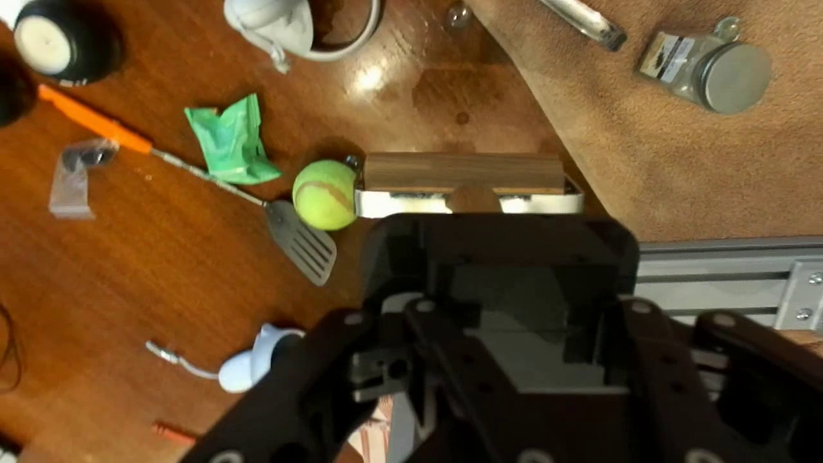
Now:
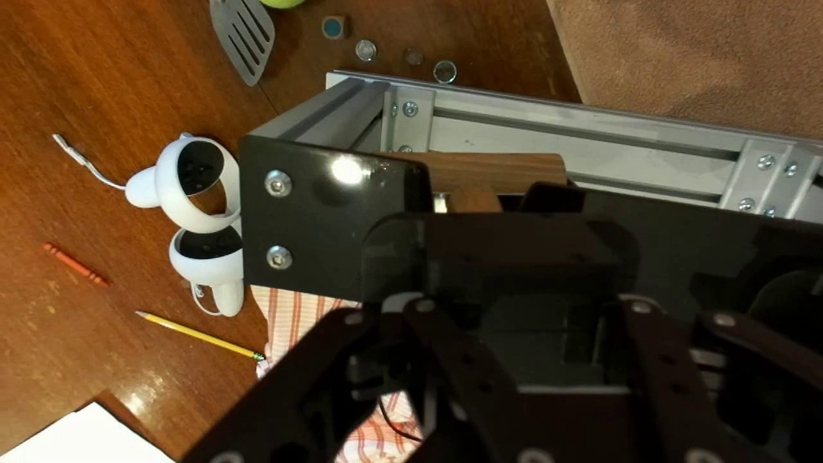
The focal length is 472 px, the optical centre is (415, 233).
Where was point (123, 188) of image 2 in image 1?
[216, 375]
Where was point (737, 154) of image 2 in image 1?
[787, 273]
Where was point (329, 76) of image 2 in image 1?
hidden
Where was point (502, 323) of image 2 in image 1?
moved
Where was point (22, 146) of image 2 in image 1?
[119, 355]
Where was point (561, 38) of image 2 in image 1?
[598, 194]
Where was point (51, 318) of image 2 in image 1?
out of view
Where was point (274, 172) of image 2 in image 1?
out of view
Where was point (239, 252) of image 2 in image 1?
hidden
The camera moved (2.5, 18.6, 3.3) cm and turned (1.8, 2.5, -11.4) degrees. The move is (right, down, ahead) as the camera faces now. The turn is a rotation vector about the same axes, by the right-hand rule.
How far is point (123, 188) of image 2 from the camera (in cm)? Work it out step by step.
Same point in image 1: (216, 375)
Lens distortion: small
With the camera's turn undone = (216, 375) rotated by (-1.8, -2.5, 11.4) degrees = (163, 349)
Shift in y = 349 − 188 = 161 px
Pixels from centre = 349 − 233 = 116 px
Depth = (focal length × move down − pixels from centre × move ahead) ÷ shift = (472 × 18.6 − 116 × 3.3) ÷ 161 = (8779.2 − 382.8) ÷ 161 = 8396.4 ÷ 161 = 52.2 cm
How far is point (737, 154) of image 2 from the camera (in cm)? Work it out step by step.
Same point in image 1: (787, 273)
Lens distortion: small
With the camera's turn undone = (787, 273) rotated by (-1.8, -2.5, 11.4) degrees = (741, 355)
Shift in y = 355 − 154 = 201 px
Pixels from centre = 355 − 233 = 122 px
Depth = (focal length × move down − pixels from centre × move ahead) ÷ shift = (472 × 18.6 − 122 × 3.3) ÷ 201 = (8779.2 − 402.6) ÷ 201 = 8376.6 ÷ 201 = 41.7 cm
